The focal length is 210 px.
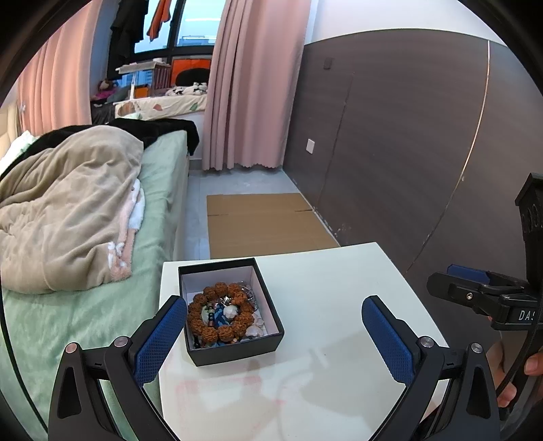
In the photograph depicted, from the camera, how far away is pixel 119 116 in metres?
1.08

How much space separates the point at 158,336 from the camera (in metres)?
0.07

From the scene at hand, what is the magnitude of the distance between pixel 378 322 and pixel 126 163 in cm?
65.7

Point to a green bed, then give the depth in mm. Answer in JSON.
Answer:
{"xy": [160, 190], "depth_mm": 517}

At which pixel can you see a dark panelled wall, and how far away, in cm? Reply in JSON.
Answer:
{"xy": [407, 136], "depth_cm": 61.3}

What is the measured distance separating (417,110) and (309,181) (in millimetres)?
926

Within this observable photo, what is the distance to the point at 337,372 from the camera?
220 mm

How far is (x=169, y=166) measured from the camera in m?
0.64

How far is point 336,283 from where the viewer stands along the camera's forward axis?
0.34 m

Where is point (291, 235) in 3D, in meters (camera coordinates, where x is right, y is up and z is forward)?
(0.101, 0.000, 1.132)

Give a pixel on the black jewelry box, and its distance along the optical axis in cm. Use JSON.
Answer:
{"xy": [234, 346], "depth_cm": 18.8}

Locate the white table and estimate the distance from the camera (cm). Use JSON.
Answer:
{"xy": [339, 288], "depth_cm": 33.1}

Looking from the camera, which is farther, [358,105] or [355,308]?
[358,105]

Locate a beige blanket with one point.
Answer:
(68,210)

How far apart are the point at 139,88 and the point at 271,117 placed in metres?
1.26

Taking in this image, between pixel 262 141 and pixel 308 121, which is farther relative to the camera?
pixel 262 141

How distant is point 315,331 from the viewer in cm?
26.8

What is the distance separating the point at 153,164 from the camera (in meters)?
0.64

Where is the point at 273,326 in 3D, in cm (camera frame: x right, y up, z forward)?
(0.1, -10.6, 22.9)

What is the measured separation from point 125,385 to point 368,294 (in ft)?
1.18

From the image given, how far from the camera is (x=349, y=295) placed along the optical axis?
32.2cm
